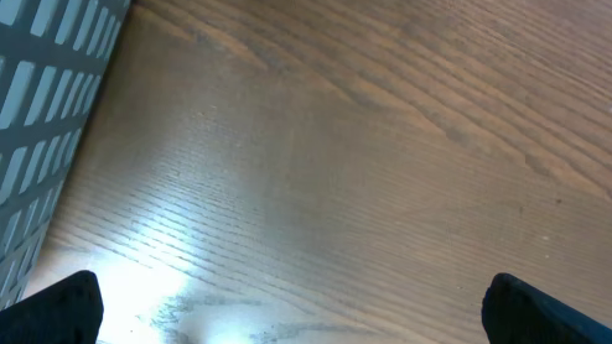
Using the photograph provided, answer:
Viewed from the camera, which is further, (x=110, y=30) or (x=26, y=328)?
(x=110, y=30)

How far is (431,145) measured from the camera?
1.146 ft

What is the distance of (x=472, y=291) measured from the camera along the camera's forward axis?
14.81 inches

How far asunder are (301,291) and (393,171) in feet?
0.423

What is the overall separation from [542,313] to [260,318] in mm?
298

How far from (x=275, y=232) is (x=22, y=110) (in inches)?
8.57

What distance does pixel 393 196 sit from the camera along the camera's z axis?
35.0 cm

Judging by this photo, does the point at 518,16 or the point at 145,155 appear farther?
the point at 518,16

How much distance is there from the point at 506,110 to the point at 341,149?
0.497 ft

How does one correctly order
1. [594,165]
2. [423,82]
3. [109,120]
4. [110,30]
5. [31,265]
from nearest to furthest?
[110,30]
[31,265]
[109,120]
[423,82]
[594,165]

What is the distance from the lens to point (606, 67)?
0.366 metres

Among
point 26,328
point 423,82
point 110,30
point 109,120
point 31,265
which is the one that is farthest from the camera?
point 423,82

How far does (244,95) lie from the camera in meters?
0.316

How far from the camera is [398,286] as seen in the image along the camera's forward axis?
0.363 metres

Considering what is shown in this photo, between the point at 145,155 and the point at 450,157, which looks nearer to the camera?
the point at 145,155

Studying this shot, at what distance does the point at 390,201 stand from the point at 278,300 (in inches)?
5.04

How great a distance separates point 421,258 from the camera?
36.3cm

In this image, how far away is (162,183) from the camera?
316mm

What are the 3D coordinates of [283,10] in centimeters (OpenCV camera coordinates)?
(-1.8, -12.8, 31.2)

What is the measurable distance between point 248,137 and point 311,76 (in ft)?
0.234

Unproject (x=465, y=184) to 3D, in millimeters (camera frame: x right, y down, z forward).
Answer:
(140, 11, 360)

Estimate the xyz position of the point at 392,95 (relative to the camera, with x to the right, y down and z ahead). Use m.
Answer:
(0.072, -0.064, 0.337)

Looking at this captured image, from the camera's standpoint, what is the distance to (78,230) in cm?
31.0
